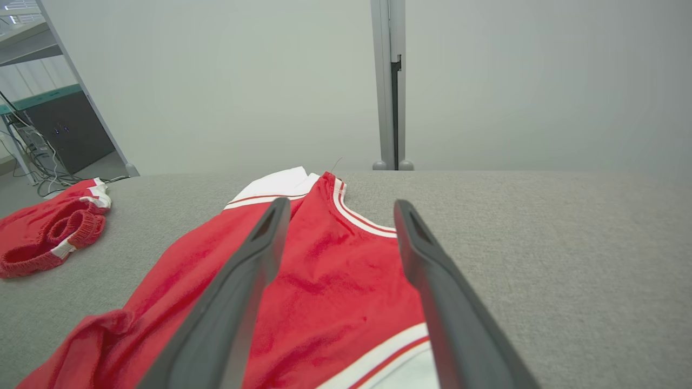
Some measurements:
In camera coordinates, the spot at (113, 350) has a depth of 7.1 inches.
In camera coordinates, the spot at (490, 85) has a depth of 21.8 inches.
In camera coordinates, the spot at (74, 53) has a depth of 30.9 inches.
